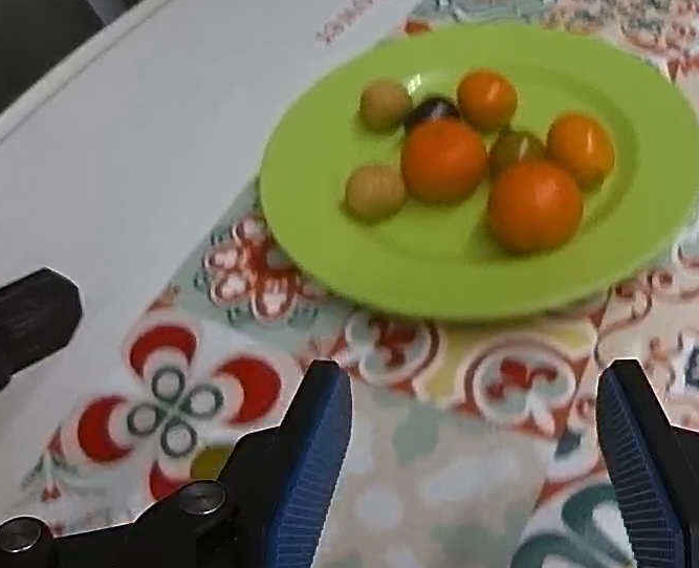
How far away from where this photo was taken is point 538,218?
0.813 ft

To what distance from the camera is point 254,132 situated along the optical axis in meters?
0.380

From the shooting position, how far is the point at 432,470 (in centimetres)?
22.3

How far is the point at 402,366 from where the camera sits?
0.831 feet

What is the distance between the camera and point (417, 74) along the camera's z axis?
1.177ft

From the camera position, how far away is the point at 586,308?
250 mm

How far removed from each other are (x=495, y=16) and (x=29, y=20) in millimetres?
690

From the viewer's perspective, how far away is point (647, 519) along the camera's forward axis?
3.27 inches

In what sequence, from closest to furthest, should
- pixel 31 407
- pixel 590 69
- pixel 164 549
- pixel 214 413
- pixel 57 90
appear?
pixel 164 549 → pixel 214 413 → pixel 31 407 → pixel 590 69 → pixel 57 90

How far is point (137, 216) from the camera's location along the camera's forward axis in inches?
13.97

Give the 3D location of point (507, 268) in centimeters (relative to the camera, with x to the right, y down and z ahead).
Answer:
(6.3, -0.6, 25.5)

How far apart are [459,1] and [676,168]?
245 mm

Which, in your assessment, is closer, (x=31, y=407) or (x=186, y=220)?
(x=31, y=407)

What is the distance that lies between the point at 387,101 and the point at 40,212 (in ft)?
0.770

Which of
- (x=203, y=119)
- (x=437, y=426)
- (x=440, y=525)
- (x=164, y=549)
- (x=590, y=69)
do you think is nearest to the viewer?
(x=164, y=549)

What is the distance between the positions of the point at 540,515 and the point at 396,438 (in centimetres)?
5.9

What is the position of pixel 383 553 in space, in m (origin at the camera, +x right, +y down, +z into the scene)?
(0.008, 0.092, 0.208)

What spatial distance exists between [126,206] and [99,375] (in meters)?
0.117

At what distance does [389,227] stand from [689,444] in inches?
8.54

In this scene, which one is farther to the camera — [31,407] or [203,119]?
[203,119]

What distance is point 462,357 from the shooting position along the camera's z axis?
0.249 metres

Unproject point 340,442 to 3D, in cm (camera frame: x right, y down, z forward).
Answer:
(-0.2, 2.9, 11.7)
